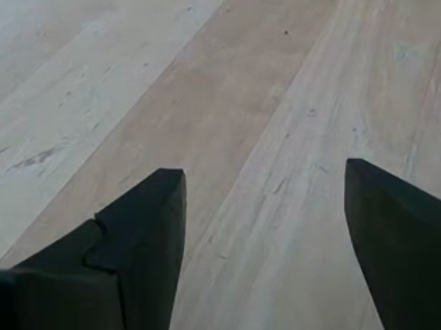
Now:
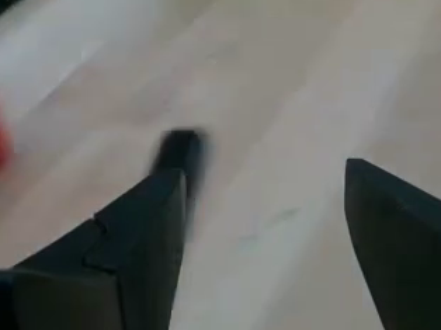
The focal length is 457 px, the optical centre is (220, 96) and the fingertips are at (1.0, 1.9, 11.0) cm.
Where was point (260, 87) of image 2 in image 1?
[54, 14]
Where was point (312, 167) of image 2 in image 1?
[91, 101]
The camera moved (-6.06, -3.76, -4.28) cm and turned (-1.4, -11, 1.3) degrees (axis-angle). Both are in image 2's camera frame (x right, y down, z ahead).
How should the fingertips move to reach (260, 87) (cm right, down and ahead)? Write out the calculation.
In image 1: (54, 14)
Lens distortion: small
Corrected for the turn = (54, 14) rotated by (1.4, 11, -1.3) degrees = (146, 9)
Parallax in x = 146 − 260 = -114 px
Pixels from centre = 146 − 220 = -74 px
Depth = (focal length × move right − pixels from centre × move ahead) ÷ parallax = (457 × (-6.06) − (-74) × (-4.28)) ÷ (-114) = (-2769.42 − 316.72) ÷ (-114) = -3086.14 ÷ (-114) = 27.1 cm
Right of the camera = (x − centre x) × depth ÷ focal length = (260 − 220) × 27.1 ÷ 457 = 2.4 cm
Down from the camera = (y − centre y) × depth ÷ focal length = (87 − 96) × 27.1 ÷ 457 = -0.5 cm
From the fingertips = (right, down, depth) − fingertips = (2.4, -0.5, 27.1) − (1.0, 1.9, 11.0) = (1.4, -2.4, 16.1) cm
Would closing now pinch that exact spot? no
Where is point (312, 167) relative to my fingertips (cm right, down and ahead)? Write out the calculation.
In image 1: (91, 101)
Lens distortion: small
Corrected for the turn = (91, 101) rotated by (1.4, 11, -1.3) degrees = (182, 92)
Parallax in x = 182 − 312 = -130 px
Pixels from centre = 182 − 220 = -38 px
Depth = (focal length × move right − pixels from centre × move ahead) ÷ parallax = (457 × (-6.06) − (-38) × (-4.28)) ÷ (-130) = (-2769.42 − 162.64) ÷ (-130) = -2932.06 ÷ (-130) = 22.6 cm
Right of the camera = (x − centre x) × depth ÷ focal length = (312 − 220) × 22.6 ÷ 457 = 4.5 cm
Down from the camera = (y − centre y) × depth ÷ focal length = (167 − 96) × 22.6 ÷ 457 = 3.5 cm
From the fingertips = (right, down, depth) − fingertips = (4.5, 3.5, 22.6) − (1.0, 1.9, 11.0) = (3.5, 1.6, 11.6) cm
Would closing now pinch that exact spot? no
